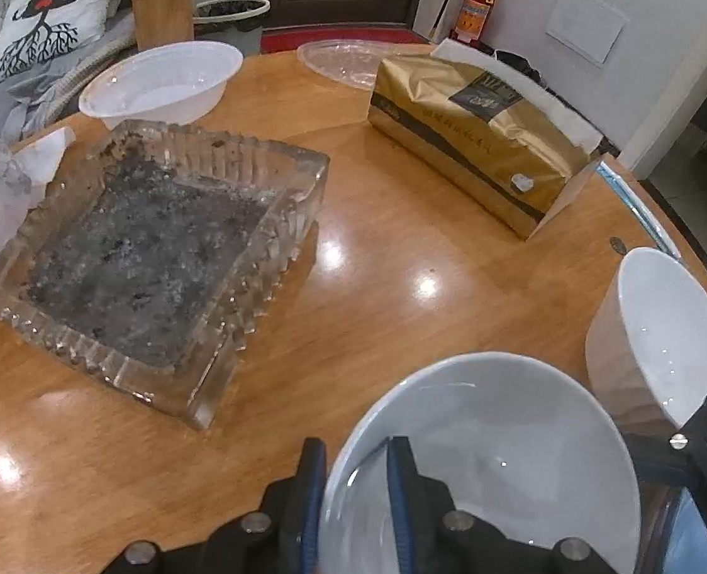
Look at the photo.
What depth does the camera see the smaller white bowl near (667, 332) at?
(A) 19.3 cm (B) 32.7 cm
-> A
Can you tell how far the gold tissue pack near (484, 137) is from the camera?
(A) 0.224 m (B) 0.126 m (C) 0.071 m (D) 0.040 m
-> A
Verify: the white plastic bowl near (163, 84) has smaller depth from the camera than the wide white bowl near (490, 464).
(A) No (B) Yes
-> A
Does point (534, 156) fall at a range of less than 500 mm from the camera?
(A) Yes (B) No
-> A
